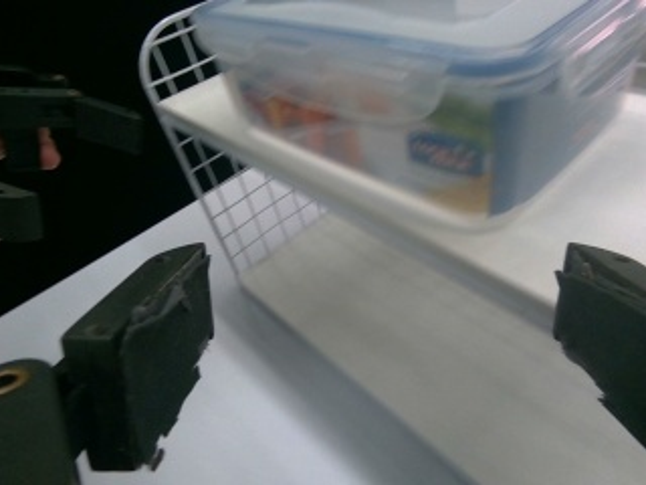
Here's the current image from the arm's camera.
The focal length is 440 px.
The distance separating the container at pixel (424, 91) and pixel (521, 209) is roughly 6 centimetres.
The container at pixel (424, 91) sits 14 centimetres from the camera.
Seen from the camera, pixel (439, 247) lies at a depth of 16 centimetres.
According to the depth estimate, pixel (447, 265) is 16 centimetres from the camera.
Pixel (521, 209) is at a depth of 16 centimetres.
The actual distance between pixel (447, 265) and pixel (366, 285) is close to 24 centimetres.
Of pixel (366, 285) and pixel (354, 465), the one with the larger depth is pixel (366, 285).
